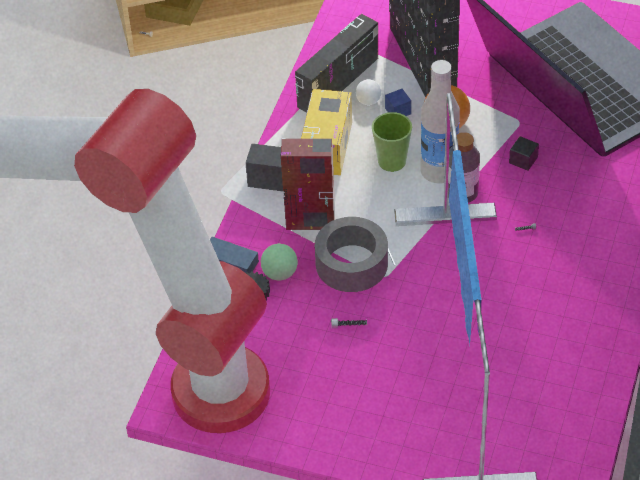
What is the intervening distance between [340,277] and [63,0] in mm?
1647

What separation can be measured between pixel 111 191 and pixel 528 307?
746 millimetres

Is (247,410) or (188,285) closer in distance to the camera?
(188,285)

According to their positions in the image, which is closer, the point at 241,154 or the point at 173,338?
the point at 173,338

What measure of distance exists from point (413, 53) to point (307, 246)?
0.421 metres

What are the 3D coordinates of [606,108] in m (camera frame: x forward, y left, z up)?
(2.997, -0.474, 0.218)

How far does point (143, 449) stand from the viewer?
3.344 meters

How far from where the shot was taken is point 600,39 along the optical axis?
310.4 cm

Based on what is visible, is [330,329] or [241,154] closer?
[330,329]

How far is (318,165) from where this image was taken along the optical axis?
2.747 meters

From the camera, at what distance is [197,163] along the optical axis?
3.808 m

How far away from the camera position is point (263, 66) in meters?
3.991

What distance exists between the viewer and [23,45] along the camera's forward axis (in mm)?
4062

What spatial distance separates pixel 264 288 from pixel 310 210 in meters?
0.152

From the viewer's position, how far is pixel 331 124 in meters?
2.912

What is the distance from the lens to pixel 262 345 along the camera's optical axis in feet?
8.915

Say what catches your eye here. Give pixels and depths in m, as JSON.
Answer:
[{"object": "ball", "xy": [368, 92], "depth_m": 3.005}, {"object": "block", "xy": [523, 153], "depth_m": 2.906}]

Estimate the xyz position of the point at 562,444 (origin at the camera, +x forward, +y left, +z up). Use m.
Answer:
(2.584, -0.346, -0.292)
